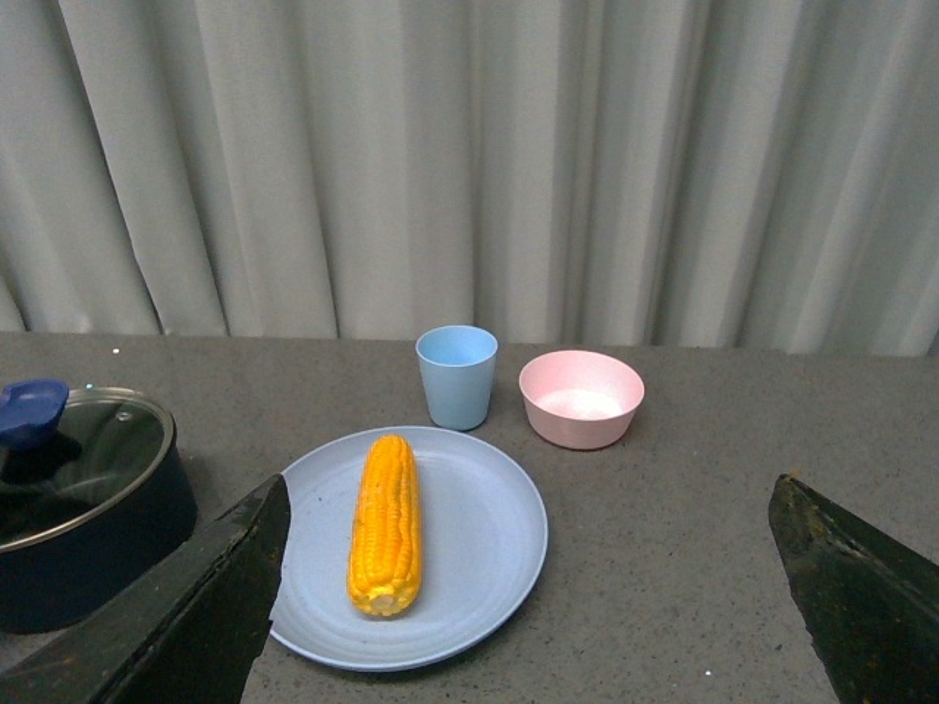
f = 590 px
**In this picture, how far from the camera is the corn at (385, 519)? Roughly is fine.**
16 in.

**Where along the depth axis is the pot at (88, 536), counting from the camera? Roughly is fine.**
14 in.

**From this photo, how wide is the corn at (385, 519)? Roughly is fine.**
2 in.

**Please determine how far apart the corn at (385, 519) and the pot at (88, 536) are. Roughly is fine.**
7 in.

